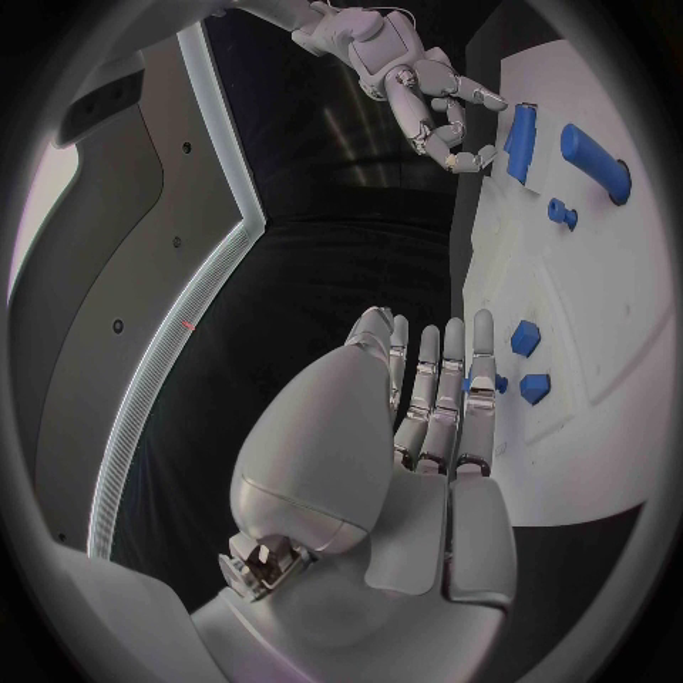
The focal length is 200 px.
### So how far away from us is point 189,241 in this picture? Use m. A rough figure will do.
approximately 1.07 meters

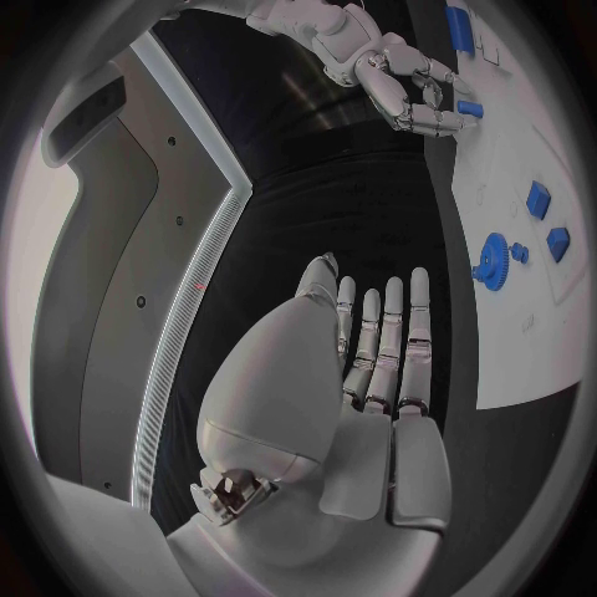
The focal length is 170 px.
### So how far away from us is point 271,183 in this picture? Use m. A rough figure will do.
approximately 1.49 meters

